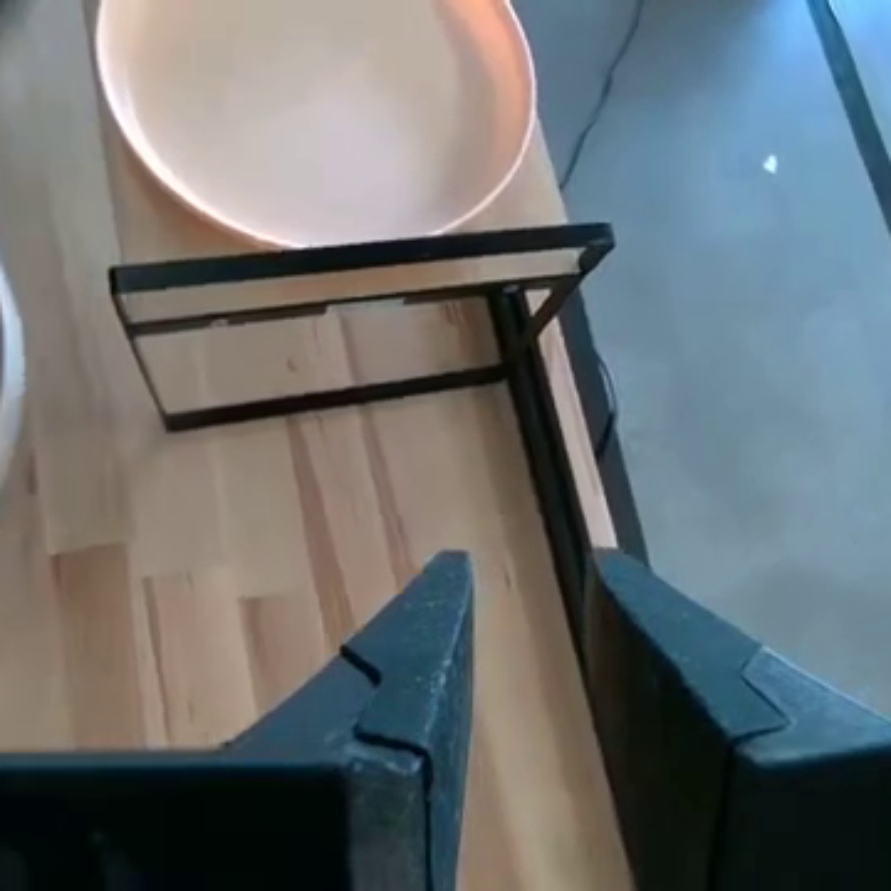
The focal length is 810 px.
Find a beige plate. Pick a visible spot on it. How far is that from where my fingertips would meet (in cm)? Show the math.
Where the fingertips would meet: at (536, 584), depth: about 10.9 cm
Beige plate: at (330, 115), depth: about 36.0 cm
Ahead = object depth - fingertip depth = 36.0 - 10.9 = 25.1 cm
Right of the fingertips: about -6.8 cm
Down from the fingertips: about -16.8 cm
Total distance = sqrt(ahead^2 + right^2 + down^2) = sqrt(25.1^2 + (-6.8)^2 + (-16.8)^2) = 31.0 cm
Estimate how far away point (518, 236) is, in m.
0.34
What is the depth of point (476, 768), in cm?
45.0
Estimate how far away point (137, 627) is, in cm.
42.5
